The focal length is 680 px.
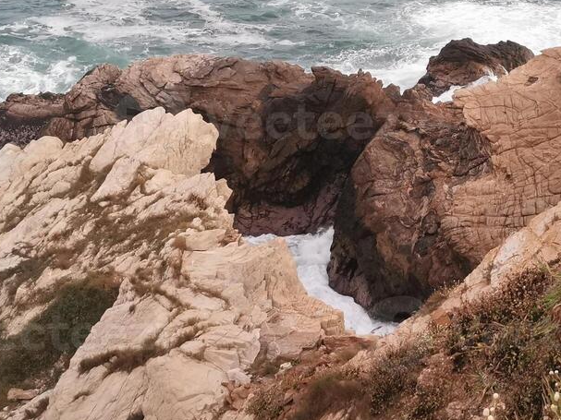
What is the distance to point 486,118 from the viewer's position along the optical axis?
1620cm

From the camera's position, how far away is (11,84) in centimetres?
3149

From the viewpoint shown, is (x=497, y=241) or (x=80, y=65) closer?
(x=497, y=241)

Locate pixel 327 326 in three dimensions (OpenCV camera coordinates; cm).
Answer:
(74, 173, 1037)

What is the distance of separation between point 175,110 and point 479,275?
50.9 feet

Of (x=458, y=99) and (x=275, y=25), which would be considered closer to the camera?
(x=458, y=99)

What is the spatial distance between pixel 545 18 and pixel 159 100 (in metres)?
21.1

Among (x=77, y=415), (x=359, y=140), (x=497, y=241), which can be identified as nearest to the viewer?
(x=77, y=415)

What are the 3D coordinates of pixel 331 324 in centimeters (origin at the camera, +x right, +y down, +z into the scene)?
(80, 172, 1044)

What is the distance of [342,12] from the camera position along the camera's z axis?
35.8 m

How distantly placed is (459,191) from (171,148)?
6787 mm

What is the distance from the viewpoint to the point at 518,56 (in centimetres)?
2690

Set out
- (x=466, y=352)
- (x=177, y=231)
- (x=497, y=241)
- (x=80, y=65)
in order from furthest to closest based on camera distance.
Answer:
(x=80, y=65)
(x=497, y=241)
(x=177, y=231)
(x=466, y=352)

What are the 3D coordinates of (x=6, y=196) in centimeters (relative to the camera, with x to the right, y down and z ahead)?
(-577, -36, 1562)

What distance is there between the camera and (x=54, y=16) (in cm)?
3768

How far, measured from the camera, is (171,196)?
13222 mm

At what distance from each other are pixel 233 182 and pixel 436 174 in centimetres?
694

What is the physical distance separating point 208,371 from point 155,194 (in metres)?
4.93

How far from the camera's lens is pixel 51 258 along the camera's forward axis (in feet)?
42.9

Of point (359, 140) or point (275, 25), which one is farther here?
point (275, 25)

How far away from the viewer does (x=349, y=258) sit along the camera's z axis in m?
18.8

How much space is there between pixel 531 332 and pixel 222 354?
4582mm

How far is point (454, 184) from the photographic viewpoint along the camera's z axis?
53.9ft
